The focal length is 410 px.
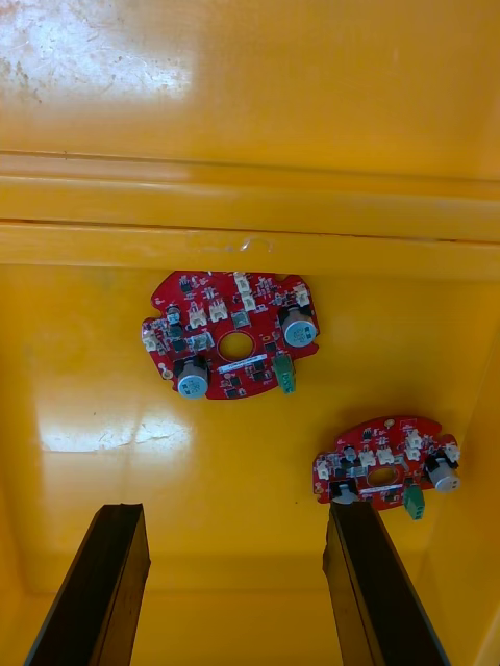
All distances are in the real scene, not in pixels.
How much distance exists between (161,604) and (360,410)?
0.710 feet

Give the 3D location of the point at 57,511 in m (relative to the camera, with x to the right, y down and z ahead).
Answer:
(-0.125, 0.129, 0.277)

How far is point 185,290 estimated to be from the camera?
0.205m

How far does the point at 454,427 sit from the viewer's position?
10.29 inches

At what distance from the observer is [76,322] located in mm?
222

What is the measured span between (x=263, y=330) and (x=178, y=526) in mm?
163

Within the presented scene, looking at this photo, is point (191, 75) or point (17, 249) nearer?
point (17, 249)

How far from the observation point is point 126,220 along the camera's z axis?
14.2cm

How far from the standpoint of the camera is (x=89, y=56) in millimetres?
176

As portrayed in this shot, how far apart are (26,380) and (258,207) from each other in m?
0.176

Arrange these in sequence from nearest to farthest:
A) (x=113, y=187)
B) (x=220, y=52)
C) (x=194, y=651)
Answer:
(x=113, y=187)
(x=220, y=52)
(x=194, y=651)

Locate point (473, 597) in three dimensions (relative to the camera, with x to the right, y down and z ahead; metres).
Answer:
(0.147, 0.174, 0.256)

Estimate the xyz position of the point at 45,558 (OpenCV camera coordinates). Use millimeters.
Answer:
(-142, 172, 295)

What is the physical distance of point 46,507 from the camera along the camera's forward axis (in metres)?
0.275

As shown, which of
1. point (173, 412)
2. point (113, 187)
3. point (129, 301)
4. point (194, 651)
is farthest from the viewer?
point (194, 651)

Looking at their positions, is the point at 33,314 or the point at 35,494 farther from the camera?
the point at 35,494

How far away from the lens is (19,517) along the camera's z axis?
0.279 metres

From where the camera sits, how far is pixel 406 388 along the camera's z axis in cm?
24.9

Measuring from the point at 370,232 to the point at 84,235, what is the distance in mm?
101

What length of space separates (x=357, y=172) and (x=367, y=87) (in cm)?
3.7

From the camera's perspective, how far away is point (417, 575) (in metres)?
0.316

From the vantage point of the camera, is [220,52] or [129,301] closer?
[220,52]

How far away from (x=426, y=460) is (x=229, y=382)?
13.6 cm
